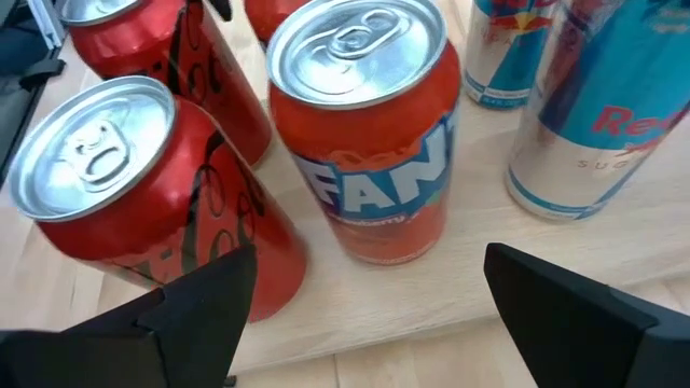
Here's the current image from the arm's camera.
Checking alignment with the cola can seen at 130,184: does the arm go left or right? Use a full sentence. Answer: Aligning the TCP with the cola can seen at 130,184 requires a shift to the left.
At what distance from the camera does the cola can seen at 130,184 appear? Use a full sentence. Answer: The depth of the cola can seen at 130,184 is 10cm.
For the tool to point directly at the cola can seen at 130,184, does it move up or down in the camera picture? Use a full sentence. Answer: To point straight at the cola can seen at 130,184, the robot's hand shifts in its camera picture up.
